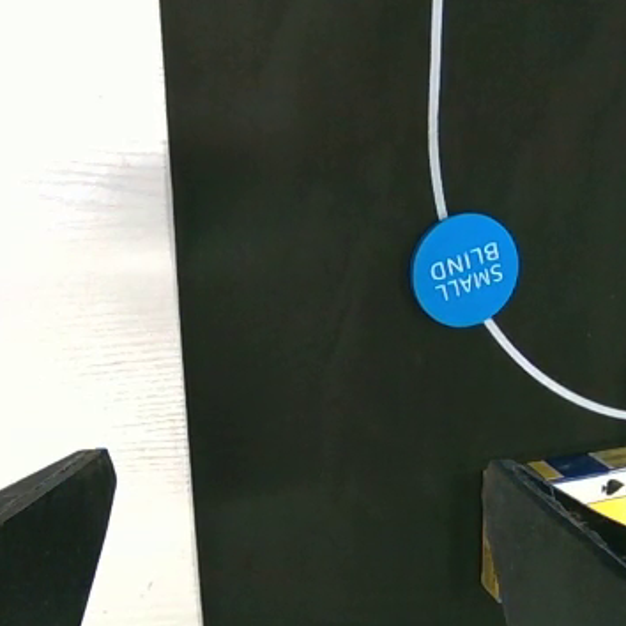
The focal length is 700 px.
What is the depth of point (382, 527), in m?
0.344
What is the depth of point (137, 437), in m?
0.301
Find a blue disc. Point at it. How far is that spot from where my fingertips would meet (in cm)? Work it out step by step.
Where the fingertips would meet: at (294, 473), depth ~ 14.9 cm
Blue disc: at (465, 262), depth ~ 30.6 cm
Forward = object depth - fingertip depth = 30.6 - 14.9 = 15.7 cm
Right of the fingertips ~ 7.0 cm
Down from the fingertips ~ -7.5 cm
Straight-line distance = sqrt(forward**2 + right**2 + down**2) = sqrt(15.7**2 + 7.0**2 + (-7.5)**2) = 18.8 cm
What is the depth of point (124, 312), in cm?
28.4
